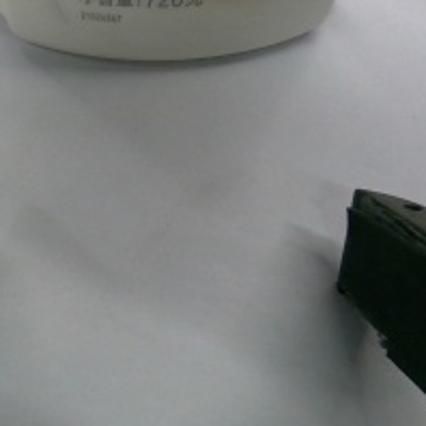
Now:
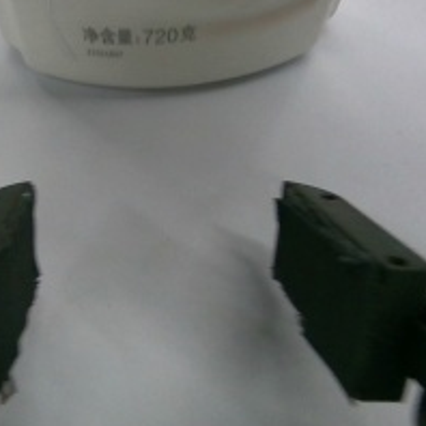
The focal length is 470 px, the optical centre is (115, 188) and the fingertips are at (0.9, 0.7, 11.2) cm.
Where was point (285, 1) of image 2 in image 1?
out of view
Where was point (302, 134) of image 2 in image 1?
[312, 116]
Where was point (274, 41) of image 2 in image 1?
[286, 12]
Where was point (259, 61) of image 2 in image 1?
[268, 34]
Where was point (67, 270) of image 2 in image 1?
[49, 262]
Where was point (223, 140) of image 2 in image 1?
[228, 121]
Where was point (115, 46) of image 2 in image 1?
[113, 8]
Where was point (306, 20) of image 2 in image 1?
out of view
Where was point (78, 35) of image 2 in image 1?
out of view
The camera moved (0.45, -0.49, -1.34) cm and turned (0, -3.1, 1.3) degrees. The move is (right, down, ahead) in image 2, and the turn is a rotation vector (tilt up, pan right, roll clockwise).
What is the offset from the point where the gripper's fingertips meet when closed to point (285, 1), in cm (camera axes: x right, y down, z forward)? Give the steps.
Same point in image 1: out of view, so can't triangulate
Depth by eye ≈ 11.8 cm
Right of the camera = (x - centre x) * depth / focal length = (285 - 115) * 11.8 / 470 = 4.3 cm
Down from the camera = (y - centre y) * depth / focal length = (1 - 188) * 11.8 / 470 = -4.7 cm
From the fingertips = (right, down, depth) - fingertips = (4.3, -4.7, 11.8) - (0.9, 0.7, 11.2) = (3.4, -5.4, 0.6) cm
Between the fingers? no
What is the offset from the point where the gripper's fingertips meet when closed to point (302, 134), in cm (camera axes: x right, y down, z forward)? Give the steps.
Same point in image 1: (312, 116)
Lens distortion: small
With the camera's turn undone = (312, 116) rotated by (0, 3.1, -1.3) degrees = (341, 109)
Disparity in x = 341 - 302 = 39 px
Pixels from centre = 341 - 115 = 226 px
Depth = (focal length * move right - pixels from centre * move ahead) / disparity = (470 * 0.45 - 226 * (-1.34)) / 39 = (211.5 - (-302.84)) / 39 = 514.34 / 39 = 13.2 cm
Right of the camera = (x - centre x) * depth / focal length = (302 - 115) * 13.2 / 470 = 5.3 cm
Down from the camera = (y - centre y) * depth / focal length = (134 - 188) * 13.2 / 470 = -1.5 cm
From the fingertips = (right, down, depth) - fingertips = (5.3, -1.5, 13.2) - (0.9, 0.7, 11.2) = (4.4, -2.2, 2.0) cm
Between the fingers? no
